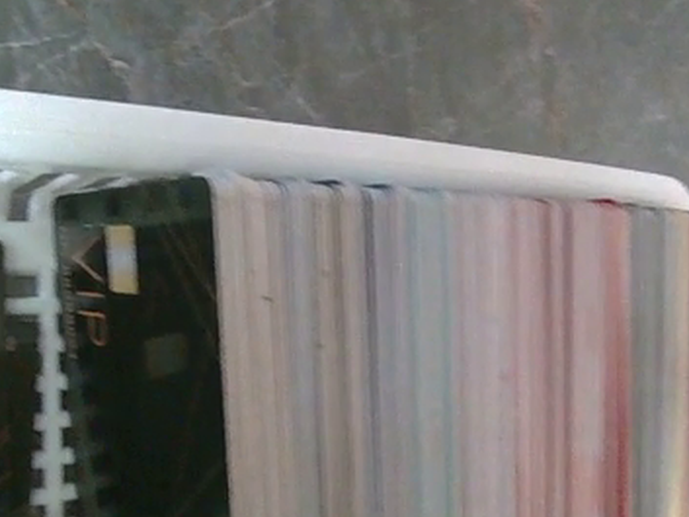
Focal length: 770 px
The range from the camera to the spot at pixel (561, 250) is 148 millimeters.
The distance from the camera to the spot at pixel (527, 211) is 142 millimeters.
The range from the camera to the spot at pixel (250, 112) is 172 millimeters.
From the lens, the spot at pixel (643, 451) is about 167 millimeters away.
